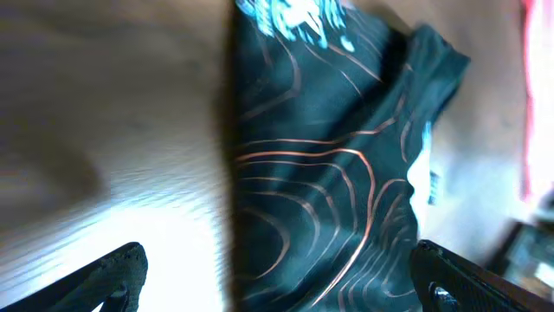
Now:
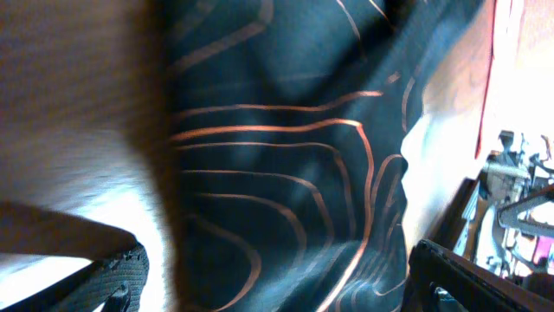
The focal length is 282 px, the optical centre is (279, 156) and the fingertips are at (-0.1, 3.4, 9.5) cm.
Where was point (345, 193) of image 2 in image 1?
[350, 200]
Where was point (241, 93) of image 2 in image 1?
[281, 132]
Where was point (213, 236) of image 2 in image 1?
[259, 218]
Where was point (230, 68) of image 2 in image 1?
[275, 117]
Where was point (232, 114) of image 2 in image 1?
[274, 144]
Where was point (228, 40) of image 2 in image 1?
[274, 101]
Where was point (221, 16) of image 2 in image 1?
[270, 87]
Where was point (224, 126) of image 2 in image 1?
[269, 151]
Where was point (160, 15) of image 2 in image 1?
[233, 88]
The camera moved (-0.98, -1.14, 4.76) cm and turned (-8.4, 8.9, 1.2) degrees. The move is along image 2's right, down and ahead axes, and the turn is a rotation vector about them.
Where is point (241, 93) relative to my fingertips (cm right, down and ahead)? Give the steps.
In image 1: (281, 132)
Lens distortion: small
Without the rotation = (281, 132) rotated by (8.4, -8.9, -1.2) degrees = (235, 89)
Shift in x = 235 - 241 = -6 px, too small to triangulate
Depth by eye: about 9.7 cm
Right of the camera = (x - centre x) * depth / focal length = (241 - 279) * 9.7 / 282 = -1.3 cm
Down from the camera = (y - centre y) * depth / focal length = (93 - 156) * 9.7 / 282 = -2.2 cm
From the fingertips = (right, down, depth) - fingertips = (-1.3, -2.2, 9.7) - (-0.1, 3.4, 9.5) = (-1.2, -5.6, 0.2) cm
Would the fingertips close on that exact spot? no
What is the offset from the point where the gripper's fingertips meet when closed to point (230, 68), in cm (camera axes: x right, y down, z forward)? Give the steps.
In image 1: (275, 117)
Lens distortion: small
Without the rotation = (275, 117) rotated by (8.4, -8.9, -1.2) degrees = (228, 73)
Shift in y = 73 - 68 = 5 px, too small to triangulate
Depth by eye: about 9.3 cm
Right of the camera = (x - centre x) * depth / focal length = (230 - 279) * 9.3 / 282 = -1.6 cm
Down from the camera = (y - centre y) * depth / focal length = (68 - 156) * 9.3 / 282 = -2.9 cm
From the fingertips = (right, down, depth) - fingertips = (-1.6, -2.9, 9.3) - (-0.1, 3.4, 9.5) = (-1.5, -6.3, -0.2) cm
Would the fingertips close on that exact spot? no
